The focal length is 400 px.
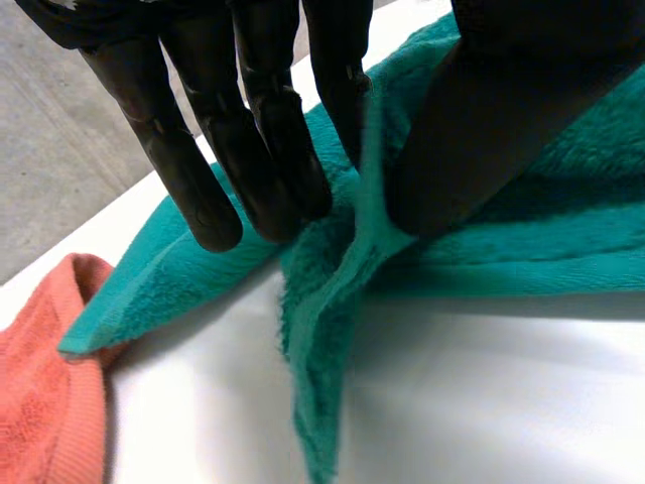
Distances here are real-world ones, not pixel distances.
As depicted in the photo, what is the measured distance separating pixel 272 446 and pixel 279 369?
0.03 m

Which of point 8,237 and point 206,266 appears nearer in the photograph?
point 206,266

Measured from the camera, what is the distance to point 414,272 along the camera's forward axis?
151 mm

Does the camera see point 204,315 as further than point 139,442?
Yes

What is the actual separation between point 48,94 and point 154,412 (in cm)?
51.1

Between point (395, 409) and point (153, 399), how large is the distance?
3.78 inches

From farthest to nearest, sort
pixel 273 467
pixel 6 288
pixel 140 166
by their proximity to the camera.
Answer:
pixel 140 166 → pixel 6 288 → pixel 273 467

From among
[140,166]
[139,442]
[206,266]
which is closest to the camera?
[139,442]

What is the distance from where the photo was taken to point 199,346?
0.17 m

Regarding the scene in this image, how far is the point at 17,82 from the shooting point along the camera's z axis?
47.1 cm

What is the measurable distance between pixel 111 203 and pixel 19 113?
144mm

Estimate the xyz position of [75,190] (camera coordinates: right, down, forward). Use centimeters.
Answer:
(-32.9, -7.3, 51.9)

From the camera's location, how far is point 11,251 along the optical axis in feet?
1.56

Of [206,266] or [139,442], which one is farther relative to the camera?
[206,266]

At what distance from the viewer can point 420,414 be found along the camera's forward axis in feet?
0.38

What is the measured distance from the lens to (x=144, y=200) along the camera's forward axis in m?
0.46

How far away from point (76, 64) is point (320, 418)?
0.58 m

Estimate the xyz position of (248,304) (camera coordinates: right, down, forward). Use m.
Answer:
(-0.034, 0.026, 0.179)

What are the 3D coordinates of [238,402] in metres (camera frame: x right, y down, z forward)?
(-0.030, 0.055, 0.139)

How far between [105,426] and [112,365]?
0.05 metres

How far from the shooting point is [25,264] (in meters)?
0.49

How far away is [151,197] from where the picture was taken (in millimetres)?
446

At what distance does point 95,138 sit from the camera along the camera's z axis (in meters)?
0.53
